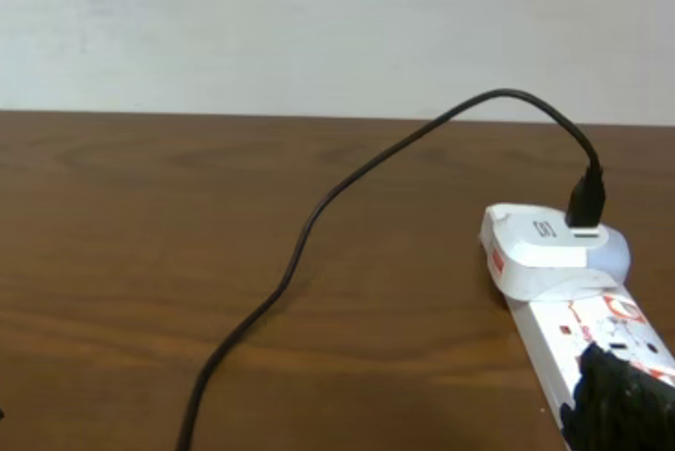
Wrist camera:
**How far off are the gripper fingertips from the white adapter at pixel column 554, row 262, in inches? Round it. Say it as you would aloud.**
Eleven inches.

